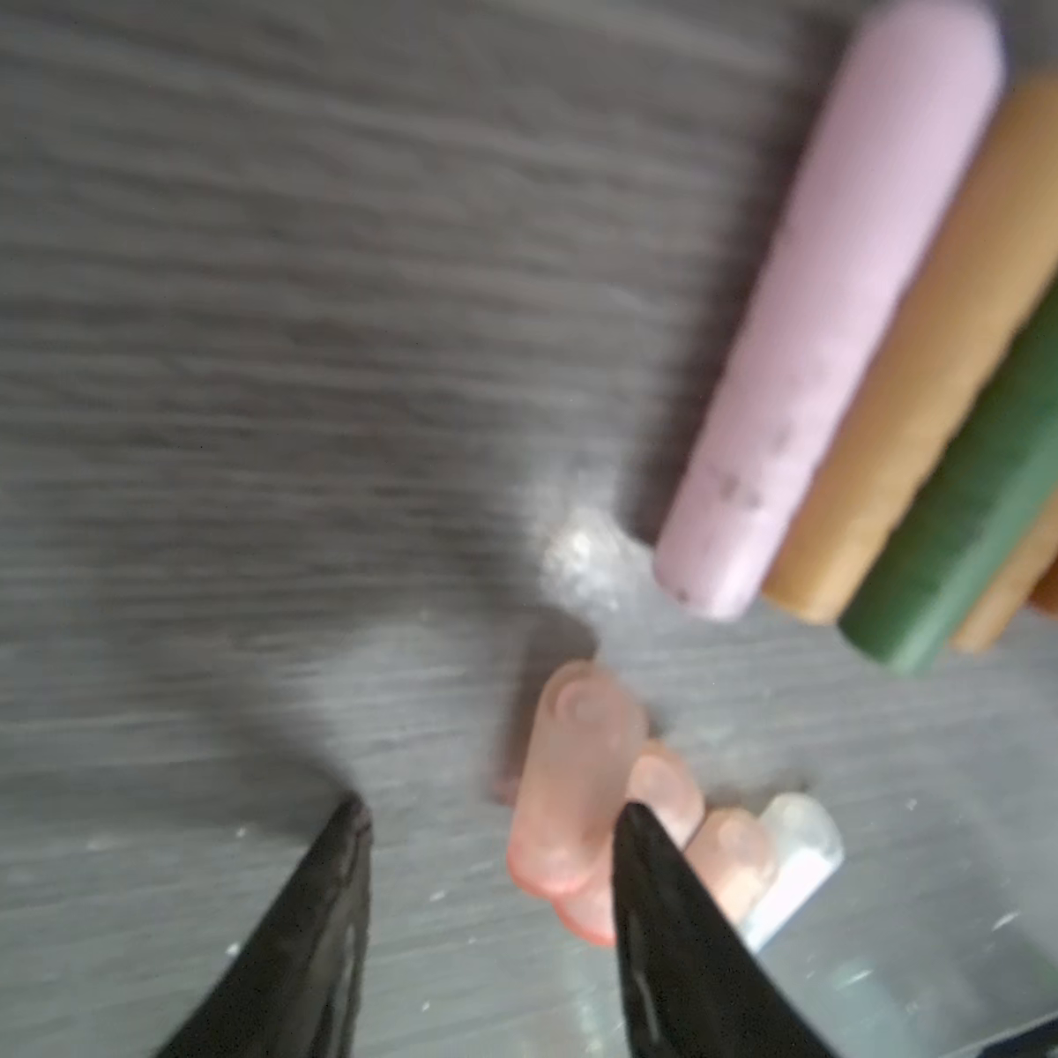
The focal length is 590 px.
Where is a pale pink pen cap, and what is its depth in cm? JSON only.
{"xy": [915, 93], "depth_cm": 5.0}
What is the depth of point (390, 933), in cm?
11.8
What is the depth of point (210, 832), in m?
0.089
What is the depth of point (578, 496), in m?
0.075
